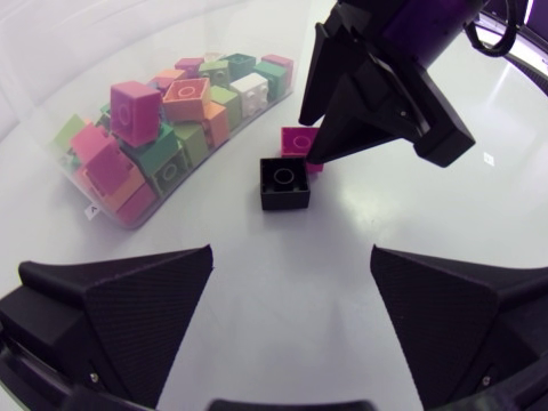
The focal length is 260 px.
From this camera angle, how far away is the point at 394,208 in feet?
0.592

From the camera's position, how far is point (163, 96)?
5.24 inches

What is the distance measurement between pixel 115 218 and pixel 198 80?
0.107 meters

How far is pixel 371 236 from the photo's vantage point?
0.168 meters

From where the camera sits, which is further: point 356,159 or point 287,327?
point 356,159

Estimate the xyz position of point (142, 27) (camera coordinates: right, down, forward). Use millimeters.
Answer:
(-64, -81, 89)

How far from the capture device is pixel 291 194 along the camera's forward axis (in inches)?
6.46

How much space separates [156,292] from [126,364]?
25 mm

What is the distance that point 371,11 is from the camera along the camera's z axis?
9.2cm

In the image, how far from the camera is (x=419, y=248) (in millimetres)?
161

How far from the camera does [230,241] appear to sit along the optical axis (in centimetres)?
17.0

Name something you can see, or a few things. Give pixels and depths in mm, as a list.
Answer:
- black brick [283, 184]: 169 mm

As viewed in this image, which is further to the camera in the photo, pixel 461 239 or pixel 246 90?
pixel 246 90

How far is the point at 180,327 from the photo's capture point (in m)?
0.082

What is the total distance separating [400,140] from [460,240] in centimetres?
11.2

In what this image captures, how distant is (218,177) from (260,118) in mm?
81

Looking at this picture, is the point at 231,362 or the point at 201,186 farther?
the point at 201,186

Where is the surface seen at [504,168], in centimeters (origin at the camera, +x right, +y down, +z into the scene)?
(25.7, -3.6, 20.3)
